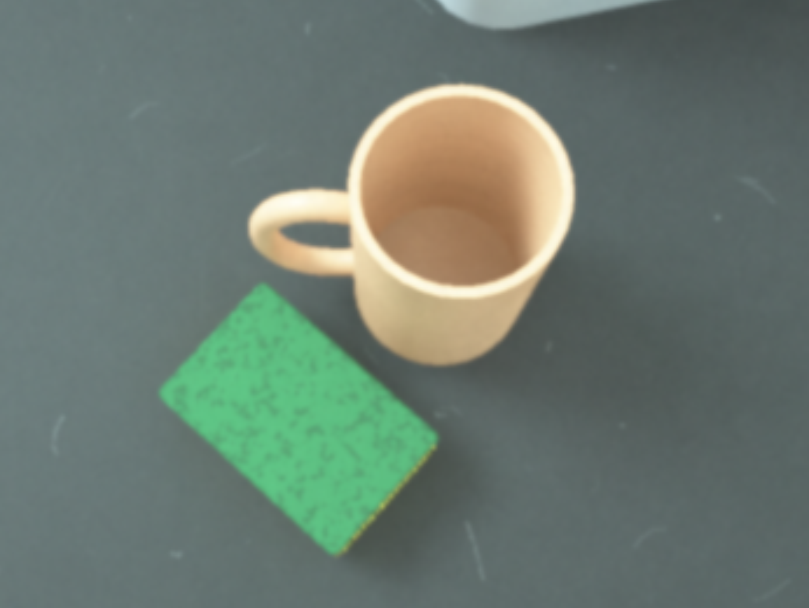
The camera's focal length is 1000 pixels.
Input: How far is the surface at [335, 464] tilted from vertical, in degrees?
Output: 90°
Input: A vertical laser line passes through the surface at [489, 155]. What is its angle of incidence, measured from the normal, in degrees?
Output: 90°
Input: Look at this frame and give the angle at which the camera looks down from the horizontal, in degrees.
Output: 75°
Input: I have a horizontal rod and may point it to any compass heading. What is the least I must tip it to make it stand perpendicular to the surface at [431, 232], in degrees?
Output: 90°
